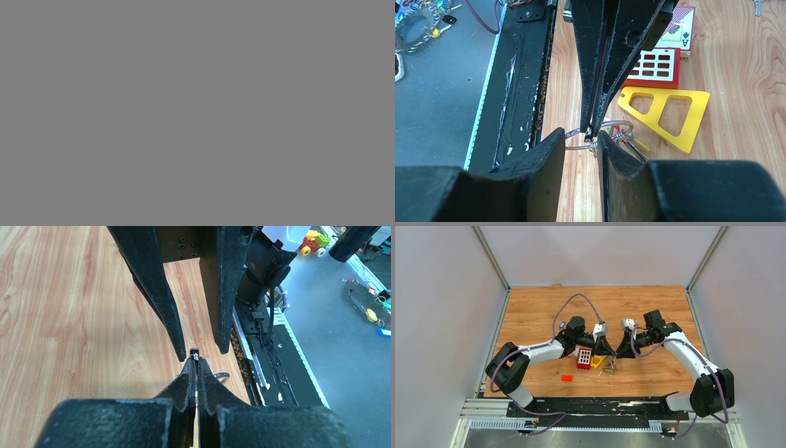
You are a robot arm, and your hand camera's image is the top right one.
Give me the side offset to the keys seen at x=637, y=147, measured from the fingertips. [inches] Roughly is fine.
Right by 3 in
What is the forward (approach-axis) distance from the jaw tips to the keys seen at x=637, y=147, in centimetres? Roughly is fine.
7 cm
